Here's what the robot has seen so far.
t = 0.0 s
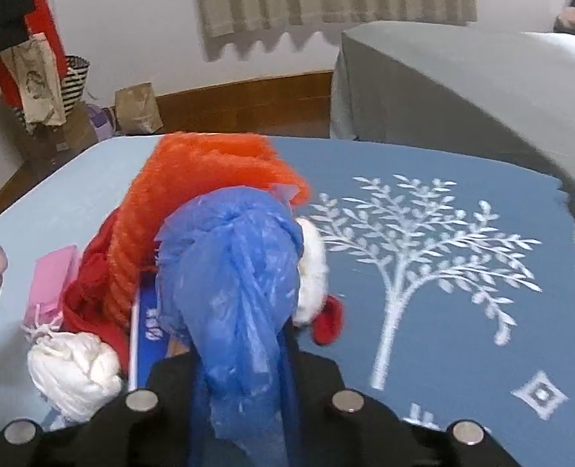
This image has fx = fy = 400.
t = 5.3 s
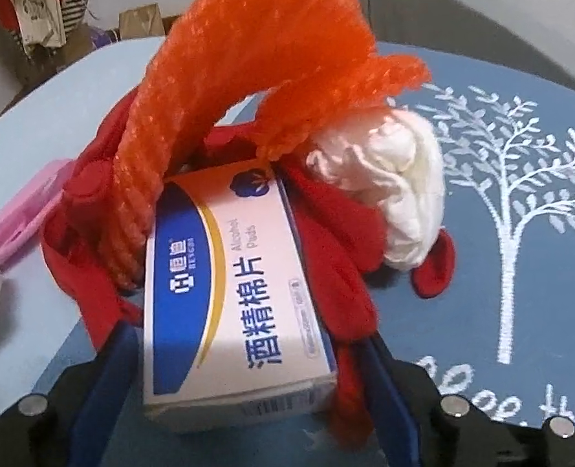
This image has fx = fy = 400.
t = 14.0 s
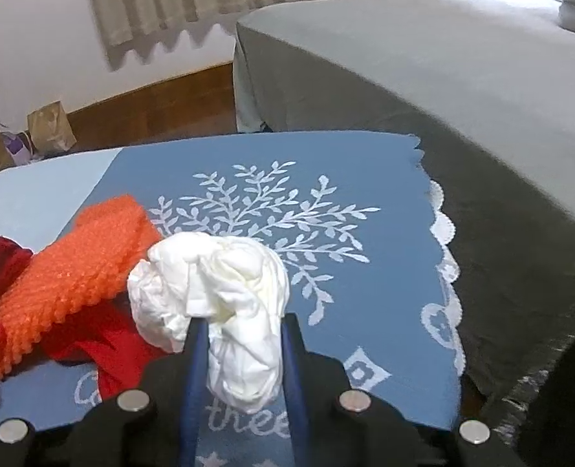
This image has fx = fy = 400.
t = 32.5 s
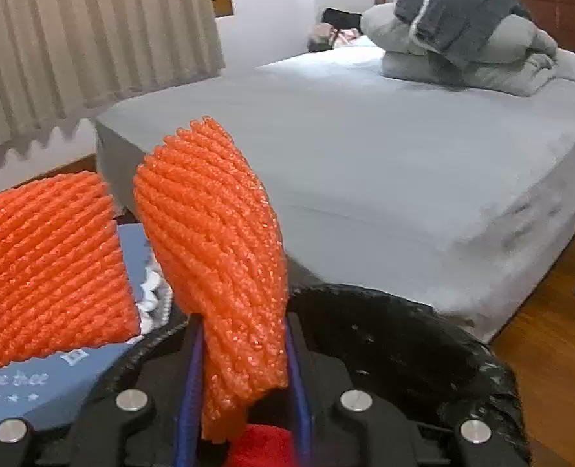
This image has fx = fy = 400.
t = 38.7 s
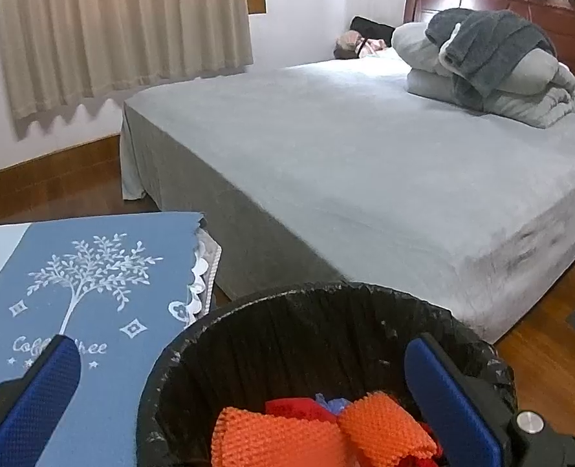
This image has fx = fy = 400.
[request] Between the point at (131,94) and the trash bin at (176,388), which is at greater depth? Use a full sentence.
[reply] Between the point at (131,94) and the trash bin at (176,388), the one lying at greater depth is the point at (131,94).
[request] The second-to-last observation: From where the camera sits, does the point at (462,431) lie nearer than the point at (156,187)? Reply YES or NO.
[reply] YES
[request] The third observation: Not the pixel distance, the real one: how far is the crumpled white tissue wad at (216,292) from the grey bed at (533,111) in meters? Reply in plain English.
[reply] Straight-line distance, the crumpled white tissue wad at (216,292) to the grey bed at (533,111): 0.57 m.
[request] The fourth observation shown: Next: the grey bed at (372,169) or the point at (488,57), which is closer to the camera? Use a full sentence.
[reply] Comparing the grey bed at (372,169) with the point at (488,57), the nearer to the camera is the grey bed at (372,169).
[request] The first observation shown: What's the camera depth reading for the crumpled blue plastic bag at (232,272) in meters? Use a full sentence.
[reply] The depth at the crumpled blue plastic bag at (232,272) is 0.11 m.
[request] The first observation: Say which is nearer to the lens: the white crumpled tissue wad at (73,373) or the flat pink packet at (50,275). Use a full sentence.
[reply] Comparing how far the white crumpled tissue wad at (73,373) and the flat pink packet at (50,275) are from the camera, the nearer is the white crumpled tissue wad.
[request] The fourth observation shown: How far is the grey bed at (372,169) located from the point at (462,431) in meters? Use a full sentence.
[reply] A string stretched from the grey bed at (372,169) to the point at (462,431) would measure 0.69 m.
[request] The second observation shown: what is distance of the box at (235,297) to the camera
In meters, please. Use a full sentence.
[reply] The box at (235,297) has a depth from the camera of 0.12 m.
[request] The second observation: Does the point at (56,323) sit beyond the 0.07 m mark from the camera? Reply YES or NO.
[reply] YES
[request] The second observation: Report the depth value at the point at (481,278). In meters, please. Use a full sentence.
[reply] In camera coordinates, the point at (481,278) has a depth of 0.15 m.
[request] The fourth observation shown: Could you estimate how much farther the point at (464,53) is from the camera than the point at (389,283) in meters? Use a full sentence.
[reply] With the point at (389,283) set to zero depth, the point at (464,53) sits at 0.64 m.
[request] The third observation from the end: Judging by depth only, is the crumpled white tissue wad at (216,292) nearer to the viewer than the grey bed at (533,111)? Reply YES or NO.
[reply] YES
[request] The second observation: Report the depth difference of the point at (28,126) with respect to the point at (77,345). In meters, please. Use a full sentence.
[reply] The point at (28,126) is farther from the camera than the point at (77,345) by 0.14 m.
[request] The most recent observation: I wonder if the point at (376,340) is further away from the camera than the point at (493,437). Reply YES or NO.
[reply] YES
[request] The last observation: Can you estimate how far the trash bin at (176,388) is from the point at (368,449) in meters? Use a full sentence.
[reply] The direct distance between the point at (368,449) and the trash bin at (176,388) works out to 0.19 m.
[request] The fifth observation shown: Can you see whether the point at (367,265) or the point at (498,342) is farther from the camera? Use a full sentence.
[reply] Comparing how far the point at (367,265) and the point at (498,342) are from the camera, the farther is the point at (498,342).
